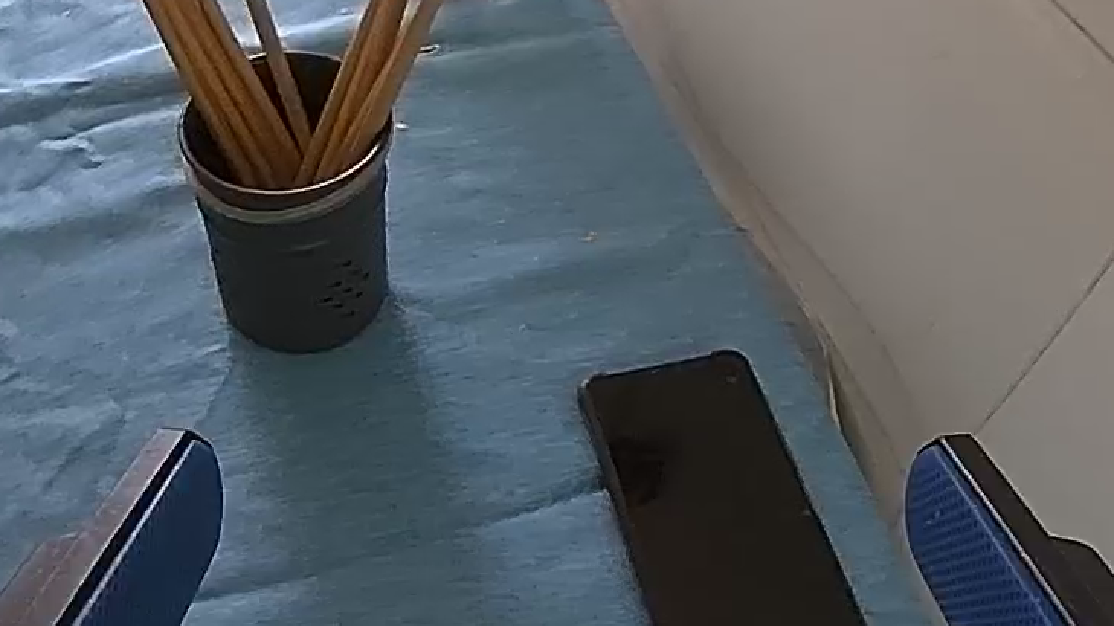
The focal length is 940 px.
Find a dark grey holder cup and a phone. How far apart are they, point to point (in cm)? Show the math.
Dark grey holder cup: at (295, 258), depth ~ 34.1 cm
Phone: at (736, 568), depth ~ 32.9 cm
Offset across the image ~ 20.3 cm
Depth offset = 34.1 - 32.9 = 1.2 cm
Distance = sqrt(offset across the image**2 + depth offset**2) = sqrt(20.3**2 + 1.2**2) = 20.3 cm
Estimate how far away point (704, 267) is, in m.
0.447
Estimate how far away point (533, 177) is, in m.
0.475
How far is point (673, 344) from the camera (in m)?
0.412
